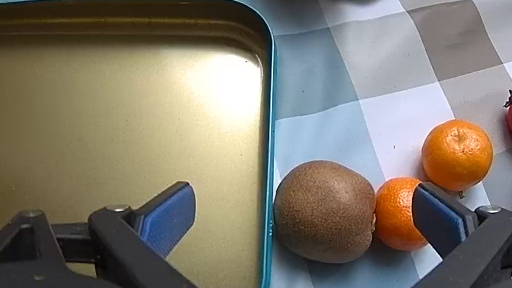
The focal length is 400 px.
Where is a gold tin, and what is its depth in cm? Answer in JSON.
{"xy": [67, 109], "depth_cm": 24.6}
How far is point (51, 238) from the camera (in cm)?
7.6
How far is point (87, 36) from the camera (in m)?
0.271
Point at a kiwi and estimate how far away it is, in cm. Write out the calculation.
Location: (323, 201)
Opposite edges: (274, 203), (374, 219)
Apparent size = √((374 − 274)² + (219 − 203)²) = 101 px
Actual size ≈ 5.3 cm
Depth = focal length × actual size ÷ apparent size = 400 × 5.3 ÷ 101 = 21.0 cm
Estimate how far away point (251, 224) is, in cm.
22.3
